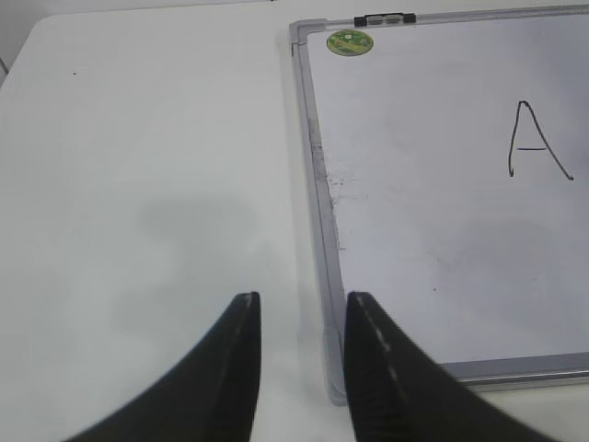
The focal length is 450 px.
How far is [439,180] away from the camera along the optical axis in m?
0.401

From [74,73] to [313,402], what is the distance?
0.455 m

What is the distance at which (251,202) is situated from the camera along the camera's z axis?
40.1cm

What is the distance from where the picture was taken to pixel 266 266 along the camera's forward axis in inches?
14.12

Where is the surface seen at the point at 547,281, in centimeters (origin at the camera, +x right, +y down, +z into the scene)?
(18.6, 5.6, 33.7)

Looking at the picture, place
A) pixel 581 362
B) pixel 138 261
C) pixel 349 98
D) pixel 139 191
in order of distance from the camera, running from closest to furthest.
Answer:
pixel 581 362, pixel 138 261, pixel 139 191, pixel 349 98

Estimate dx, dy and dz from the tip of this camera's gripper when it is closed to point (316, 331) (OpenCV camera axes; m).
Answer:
(0.013, 0.055, 0.203)

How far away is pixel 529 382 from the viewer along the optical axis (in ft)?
0.969

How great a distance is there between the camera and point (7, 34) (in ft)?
2.035

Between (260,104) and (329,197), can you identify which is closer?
(329,197)

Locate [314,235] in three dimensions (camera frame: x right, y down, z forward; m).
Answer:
(0.016, 0.024, 0.372)

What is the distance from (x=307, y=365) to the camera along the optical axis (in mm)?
308

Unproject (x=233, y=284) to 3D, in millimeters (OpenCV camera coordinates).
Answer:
(-47, 60, 350)

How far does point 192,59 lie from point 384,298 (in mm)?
371

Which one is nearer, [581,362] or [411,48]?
[581,362]

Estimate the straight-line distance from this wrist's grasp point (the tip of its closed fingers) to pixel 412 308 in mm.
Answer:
226

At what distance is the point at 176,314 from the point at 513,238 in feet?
0.880

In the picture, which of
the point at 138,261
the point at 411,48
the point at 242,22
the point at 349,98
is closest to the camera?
the point at 138,261

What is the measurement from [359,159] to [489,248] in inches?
5.34

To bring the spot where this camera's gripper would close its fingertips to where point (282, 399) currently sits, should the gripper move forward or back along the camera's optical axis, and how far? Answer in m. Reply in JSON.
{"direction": "forward", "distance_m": 0.175}

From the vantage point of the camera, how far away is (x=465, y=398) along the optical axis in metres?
0.072

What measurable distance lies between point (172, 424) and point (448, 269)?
0.313m

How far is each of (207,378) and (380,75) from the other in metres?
0.468

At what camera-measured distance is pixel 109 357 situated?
317 millimetres

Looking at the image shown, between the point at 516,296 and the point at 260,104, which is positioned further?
the point at 260,104

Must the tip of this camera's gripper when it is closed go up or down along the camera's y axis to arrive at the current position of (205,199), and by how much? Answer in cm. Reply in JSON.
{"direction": "up", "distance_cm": 4.1}

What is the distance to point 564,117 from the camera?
17.58 inches
